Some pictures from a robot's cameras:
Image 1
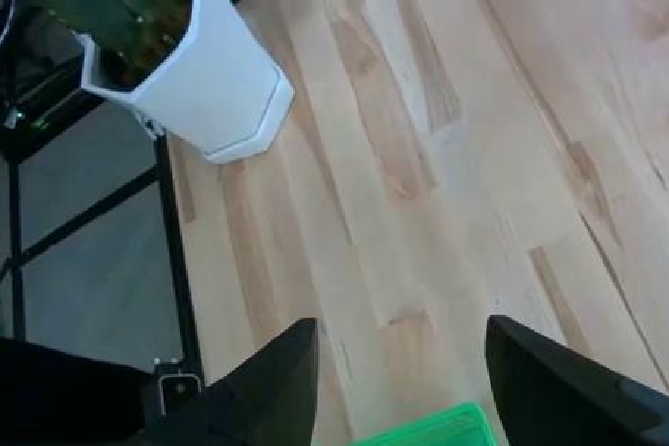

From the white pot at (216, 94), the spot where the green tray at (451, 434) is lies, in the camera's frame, 7.5 inches to the right, 10.6 inches down and 2.8 inches back.
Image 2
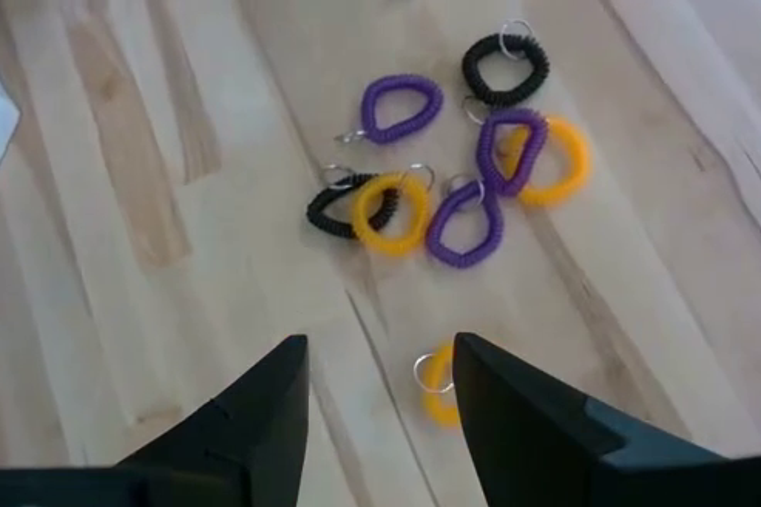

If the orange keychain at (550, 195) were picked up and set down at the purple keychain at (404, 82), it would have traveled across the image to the left.
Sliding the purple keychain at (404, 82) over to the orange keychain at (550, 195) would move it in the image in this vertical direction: down.
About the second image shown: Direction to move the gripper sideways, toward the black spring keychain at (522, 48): right.
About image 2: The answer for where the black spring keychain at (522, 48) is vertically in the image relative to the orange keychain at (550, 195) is up.
